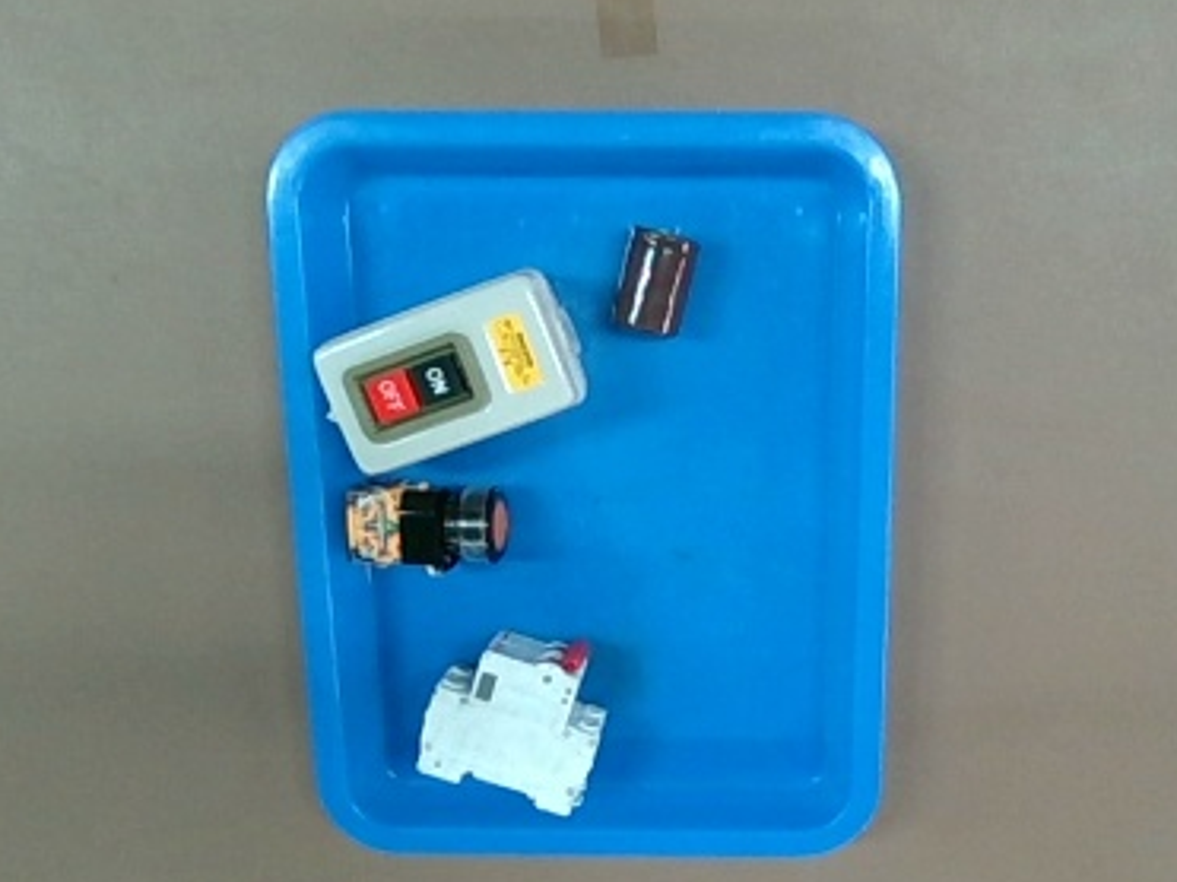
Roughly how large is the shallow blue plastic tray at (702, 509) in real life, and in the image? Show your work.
Actual span ~ 32.8 cm
Edges: (578, 850), (586, 114)
Apparent span = sqrt((586 - 578)**2 + (850 - 114)**2) = 736 px
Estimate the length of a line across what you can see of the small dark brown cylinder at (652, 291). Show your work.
Actual span ~ 4.2 cm
Edges: (642, 333), (667, 234)
Apparent span = sqrt((667 - 642)**2 + (333 - 234)**2) = 102 px
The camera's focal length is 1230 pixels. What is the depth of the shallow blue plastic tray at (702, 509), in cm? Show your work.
Distance = focal length * actual span / apparent span = 1230 * 32.8 / 736 = 54.8 cm
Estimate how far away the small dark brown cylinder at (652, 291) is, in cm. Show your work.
Distance = focal length * actual span / apparent span = 1230 * 4.2 / 102 = 50.6 cm
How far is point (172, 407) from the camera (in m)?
0.560
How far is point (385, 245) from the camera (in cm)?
54.0
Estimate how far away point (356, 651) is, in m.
0.570
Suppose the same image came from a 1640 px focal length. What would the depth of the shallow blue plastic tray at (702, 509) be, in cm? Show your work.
Distance = focal length * actual span / apparent span = 1640 * 32.8 / 736 = 73.1 cm
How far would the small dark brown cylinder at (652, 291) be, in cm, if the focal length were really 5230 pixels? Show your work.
Distance = focal length * actual span / apparent span = 5230 * 4.2 / 102 = 215.4 cm
